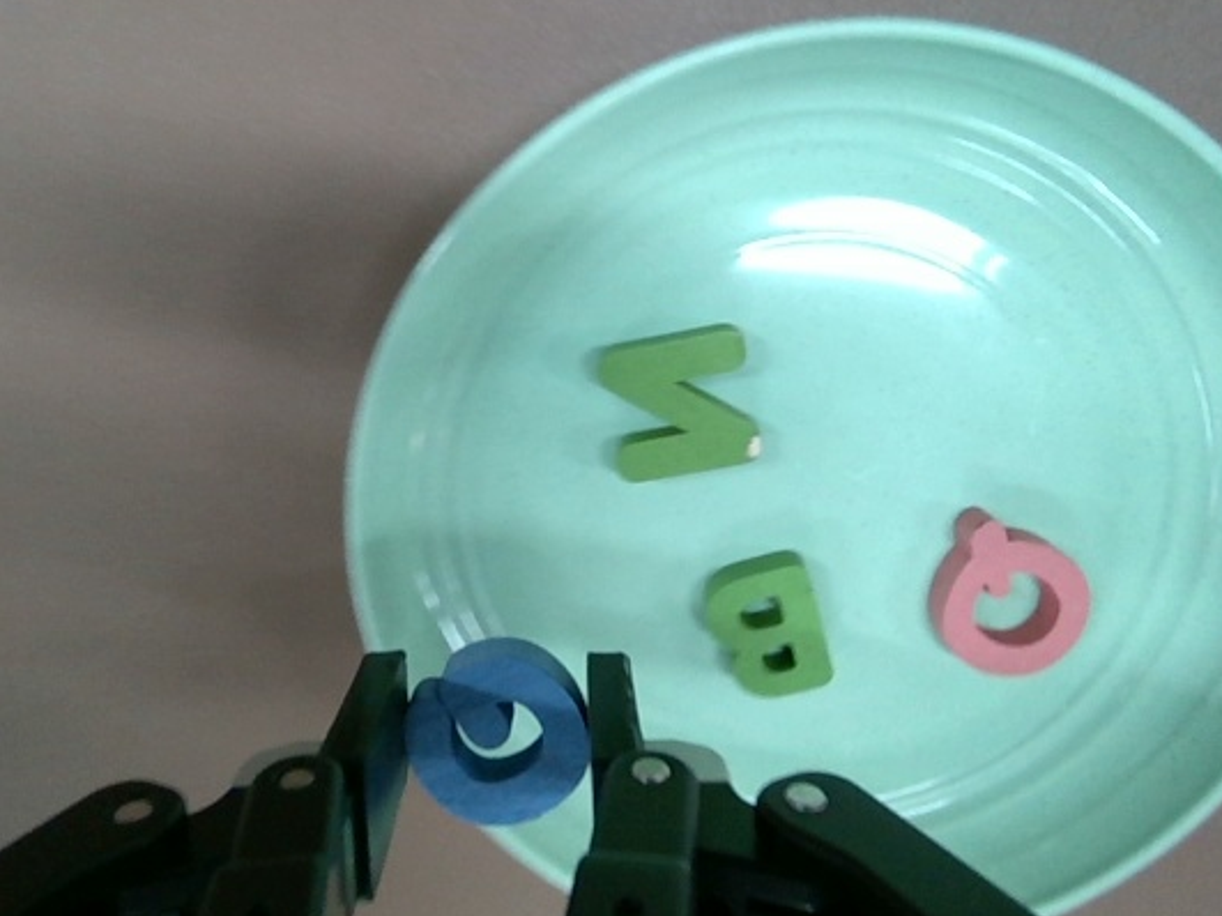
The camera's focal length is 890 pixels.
Hey, how wide's the blue letter? Round it. Looks like 0.03 metres.
camera to the green plate distance pls
Round it. 0.19 metres.
What's the spatial distance between the blue letter at (495, 735) and the green plate at (505, 376)? Round it. Close to 0.08 metres.
How far does the blue letter lie from the point of view of this shot? Round it. I'd estimate 0.14 metres.
